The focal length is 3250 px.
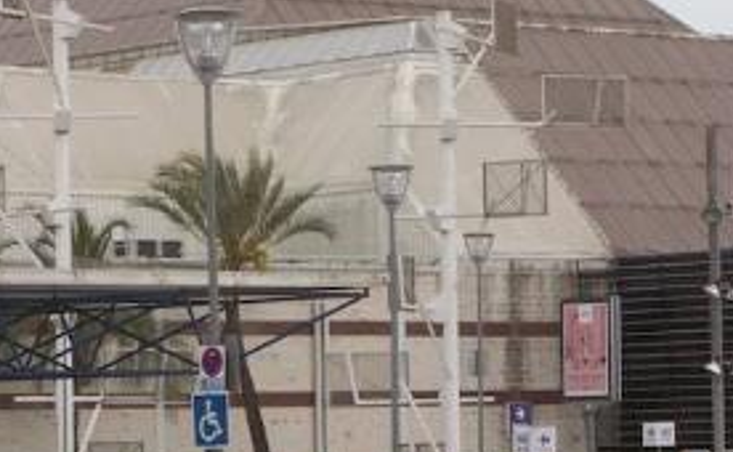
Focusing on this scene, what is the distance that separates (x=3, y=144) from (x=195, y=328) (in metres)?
43.6

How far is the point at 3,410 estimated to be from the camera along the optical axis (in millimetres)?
70608

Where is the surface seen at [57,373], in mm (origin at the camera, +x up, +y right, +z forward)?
(-1499, -3147, 32976)

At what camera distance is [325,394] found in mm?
73984

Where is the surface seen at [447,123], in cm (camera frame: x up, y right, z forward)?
(197, 156, 6254)

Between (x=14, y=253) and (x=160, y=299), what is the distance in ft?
129

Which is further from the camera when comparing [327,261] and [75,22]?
[327,261]

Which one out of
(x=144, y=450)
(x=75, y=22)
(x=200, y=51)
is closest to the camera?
(x=200, y=51)

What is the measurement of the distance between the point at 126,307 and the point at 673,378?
46671mm

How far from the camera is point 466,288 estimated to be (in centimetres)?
7899

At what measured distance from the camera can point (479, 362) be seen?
69296mm

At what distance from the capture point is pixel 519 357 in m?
79.1

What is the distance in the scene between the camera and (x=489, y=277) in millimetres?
79439

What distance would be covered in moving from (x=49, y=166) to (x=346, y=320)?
327 inches

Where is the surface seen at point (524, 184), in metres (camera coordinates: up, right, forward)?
(0.87, 3.34, 68.64)

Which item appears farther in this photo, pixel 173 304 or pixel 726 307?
pixel 726 307

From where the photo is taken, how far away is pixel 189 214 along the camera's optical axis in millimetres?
70256

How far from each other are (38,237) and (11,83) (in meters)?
8.14

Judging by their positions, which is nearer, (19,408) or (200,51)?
(200,51)

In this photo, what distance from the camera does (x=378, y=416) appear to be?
75.3 m

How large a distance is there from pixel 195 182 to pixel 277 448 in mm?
7316

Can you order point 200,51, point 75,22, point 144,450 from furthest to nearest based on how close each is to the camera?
point 144,450, point 75,22, point 200,51

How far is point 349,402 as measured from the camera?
7518 centimetres
